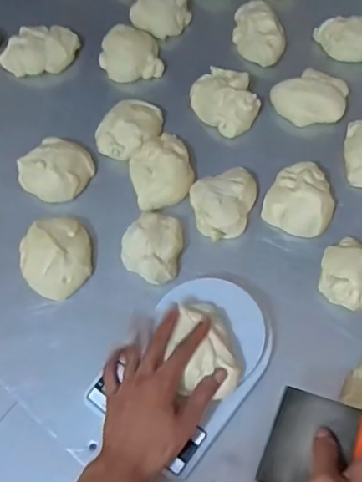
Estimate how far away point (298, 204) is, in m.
0.67
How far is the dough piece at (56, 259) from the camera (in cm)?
65.4
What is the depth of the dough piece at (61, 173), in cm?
71.1
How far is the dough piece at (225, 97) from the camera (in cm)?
76.1
